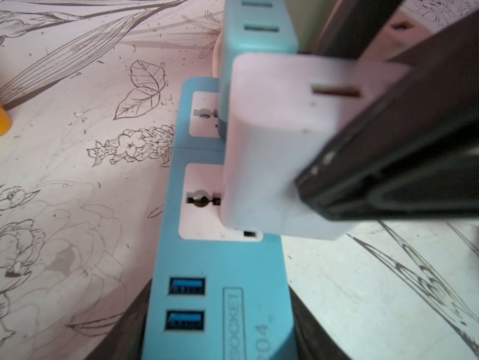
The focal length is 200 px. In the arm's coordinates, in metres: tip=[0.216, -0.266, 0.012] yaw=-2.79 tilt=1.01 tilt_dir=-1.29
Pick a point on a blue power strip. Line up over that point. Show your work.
Blue power strip: at (220, 265)
Going straight down, the gripper lands at: (219, 290)
Error right in the picture ≈ -0.003 m
Error up in the picture ≈ 0.005 m
Picture right, in the arm's axes = (cos(yaw), sin(yaw)) = (cos(-2.79), sin(-2.79)) = (-0.939, -0.344)
Picture up, in the arm's axes = (-sin(yaw), cos(yaw)) = (0.344, -0.939)
Move = error right × picture right + error up × picture up = -0.003 × (-0.939, -0.344) + 0.005 × (0.344, -0.939) = (0.005, -0.004) m
New position = tip + move = (0.216, -0.266) + (0.005, -0.004) = (0.221, -0.270) m
Length of the move = √(0.005² + (-0.004)²) = 0.006 m
Lined up before moving (within 0.02 m)? 0.006 < 0.02, so yes
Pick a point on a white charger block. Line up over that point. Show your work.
White charger block: at (267, 140)
Going straight down, the gripper lands at: (219, 290)
Error right in the picture ≈ 0.004 m
Error up in the picture ≈ 0.025 m
Picture right, in the arm's axes = (cos(yaw), sin(yaw)) = (cos(-2.79), sin(-2.79)) = (-0.939, -0.344)
Picture up, in the arm's axes = (-sin(yaw), cos(yaw)) = (0.344, -0.939)
Move = error right × picture right + error up × picture up = 0.004 × (-0.939, -0.344) + 0.025 × (0.344, -0.939) = (0.005, -0.025) m
New position = tip + move = (0.216, -0.266) + (0.005, -0.025) = (0.221, -0.291) m
Length of the move = √(0.005² + (-0.025)²) = 0.025 m
Lined up before moving (within 0.02 m)? 0.025 ≥ 0.02, so no
